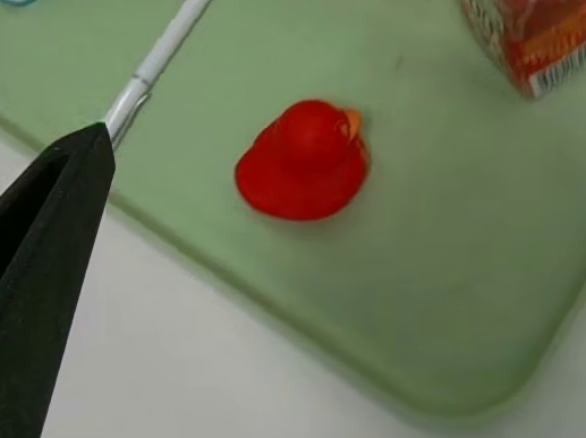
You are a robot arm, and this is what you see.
- With the gripper opened to 7cm, will the small red rubber duck fit between the fingers? Return JSON.
- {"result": true}
- How far away from the viewer does the small red rubber duck sit, in centimetres? Round it. Return JSON.
- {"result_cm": 26}
- Guess how far the green tray is from the lens. [centimetres] Round it. Return JSON.
- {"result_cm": 27}
